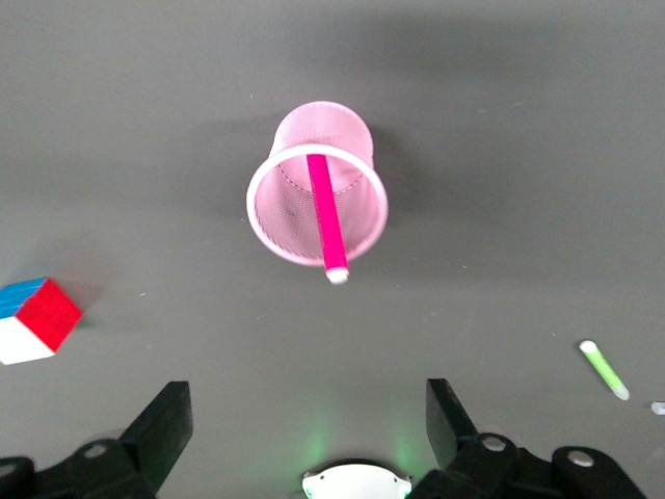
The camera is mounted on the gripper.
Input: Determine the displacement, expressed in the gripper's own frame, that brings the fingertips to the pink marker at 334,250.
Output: Move 9 mm right, 55 mm up and 112 mm forward.
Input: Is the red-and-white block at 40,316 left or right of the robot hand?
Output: Should be left.
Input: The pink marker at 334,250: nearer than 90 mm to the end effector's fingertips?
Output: no
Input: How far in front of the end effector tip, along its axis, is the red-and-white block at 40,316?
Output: Around 244 mm forward.
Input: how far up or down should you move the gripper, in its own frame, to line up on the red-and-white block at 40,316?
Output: Move 24 mm down.
